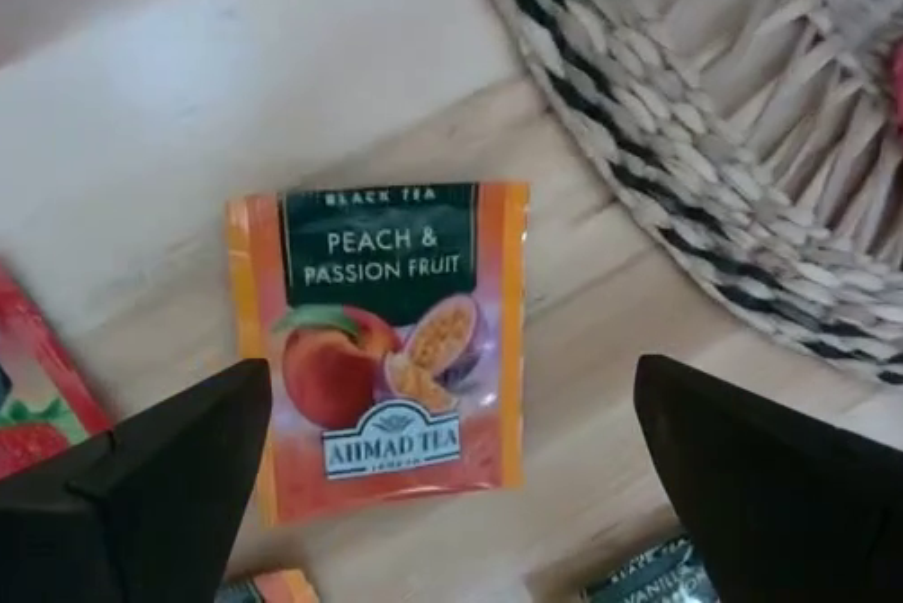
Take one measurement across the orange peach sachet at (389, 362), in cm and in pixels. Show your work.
Real size ≈ 7.4 cm
Edges: (376, 187), (400, 498)
Size in the image = √((400 − 376)² + (498 − 187)²) = 312 px
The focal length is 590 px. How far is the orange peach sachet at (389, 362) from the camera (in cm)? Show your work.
Depth = focal length × real size / size in the image = 590 × 7.4 / 312 = 14.0 cm
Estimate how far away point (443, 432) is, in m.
0.140
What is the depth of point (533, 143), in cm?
13.3
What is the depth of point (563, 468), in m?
0.153
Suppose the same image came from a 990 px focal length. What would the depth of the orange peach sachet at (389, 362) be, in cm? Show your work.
Depth = focal length × real size / size in the image = 990 × 7.4 / 312 = 23.5 cm
